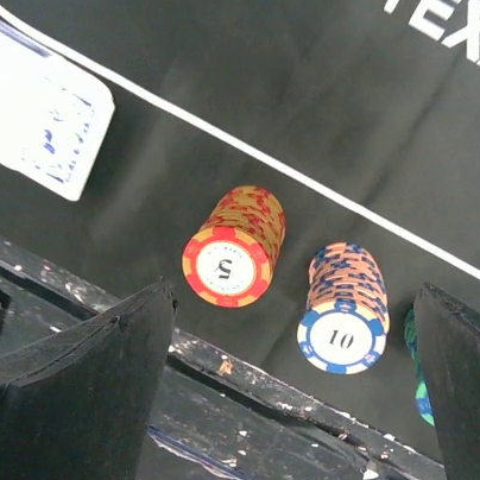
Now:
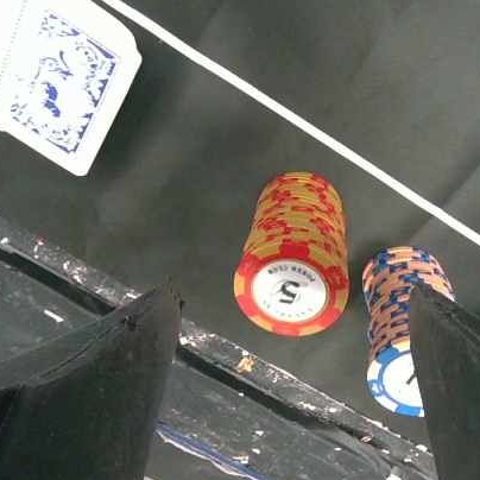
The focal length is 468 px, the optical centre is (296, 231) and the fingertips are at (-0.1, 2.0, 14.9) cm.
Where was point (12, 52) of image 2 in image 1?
[18, 108]
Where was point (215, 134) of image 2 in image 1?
[178, 162]
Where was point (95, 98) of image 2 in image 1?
[81, 138]
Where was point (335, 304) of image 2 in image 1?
[264, 277]
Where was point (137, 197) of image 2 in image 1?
[120, 219]
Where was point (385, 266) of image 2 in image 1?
[323, 259]
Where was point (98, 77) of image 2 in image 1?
[82, 122]
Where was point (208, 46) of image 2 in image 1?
[166, 93]
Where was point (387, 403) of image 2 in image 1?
[318, 363]
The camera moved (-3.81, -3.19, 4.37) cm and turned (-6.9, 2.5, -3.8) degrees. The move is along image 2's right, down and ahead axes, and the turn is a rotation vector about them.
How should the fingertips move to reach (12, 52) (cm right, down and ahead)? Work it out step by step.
Match in image 1: (18, 108)
Lens distortion: small
With the camera's turn undone = (18, 108) rotated by (6.9, -2.5, 3.8) degrees = (-12, 20)
Parallax in y = 20 - 52 = -32 px
Pixels from centre = 20 - 231 = -211 px
Depth = (focal length * move down - pixels from centre * move ahead) / parallax = (468 * (-3.19) - (-211) * 4.37) / (-32) = (-1492.92 - (-922.07)) / (-32) = -570.85 / (-32) = 17.8 cm
Right of the camera ≈ -11.0 cm
Down from the camera ≈ -6.9 cm
Offset = (right, down, depth) - fingertips = (-11.0, -6.9, 17.8) - (-0.1, 2.0, 14.9) = (-10.9, -8.9, 2.9) cm
Would closing now pinch that exact spot? no
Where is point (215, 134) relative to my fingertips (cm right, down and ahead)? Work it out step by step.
Match in image 1: (178, 162)
Lens distortion: small
With the camera's turn undone = (178, 162) rotated by (6.9, -2.5, 3.8) degrees = (159, 93)
Parallax in x = 159 - 215 = -56 px
Pixels from centre = 159 - 296 = -137 px
Depth = (focal length * move right - pixels from centre * move ahead) / parallax = (468 * (-3.81) - (-137) * 4.37) / (-56) = (-1783.08 - (-598.69)) / (-56) = -1184.39 / (-56) = 21.1 cm
Right of the camera = (x - centre x) * depth / focal length = (215 - 296) * 21.1 / 468 = -3.7 cm
Down from the camera = (y - centre y) * depth / focal length = (134 - 231) * 21.1 / 468 = -4.4 cm
Offset = (right, down, depth) - fingertips = (-3.7, -4.4, 21.1) - (-0.1, 2.0, 14.9) = (-3.6, -6.4, 6.2) cm
Would closing now pinch that exact spot? no
